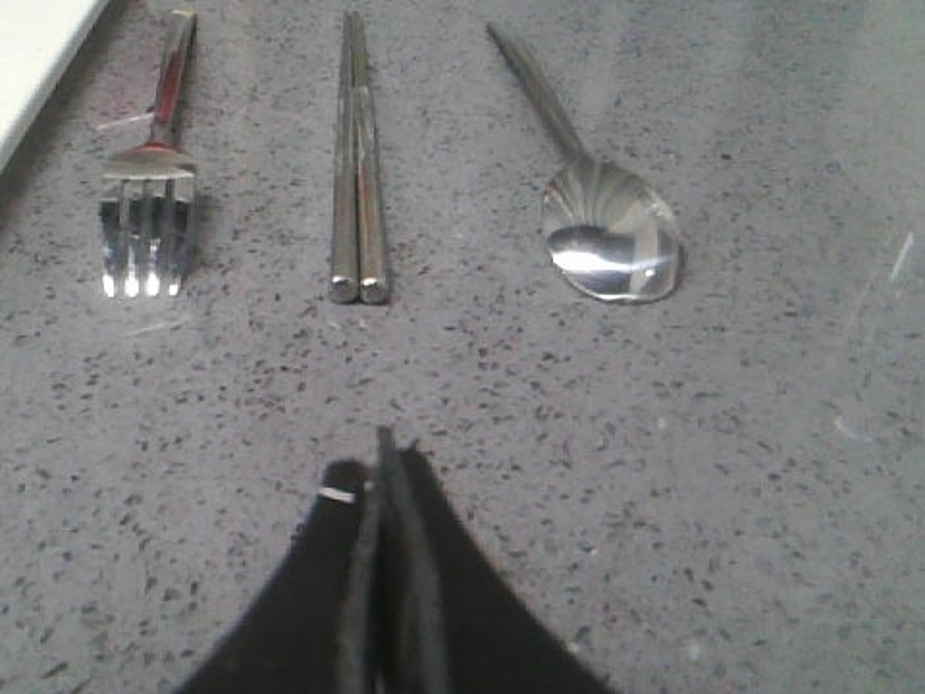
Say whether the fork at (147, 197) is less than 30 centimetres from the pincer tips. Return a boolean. True
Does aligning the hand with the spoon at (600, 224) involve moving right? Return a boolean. True
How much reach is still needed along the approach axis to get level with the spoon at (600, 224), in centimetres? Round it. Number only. 15
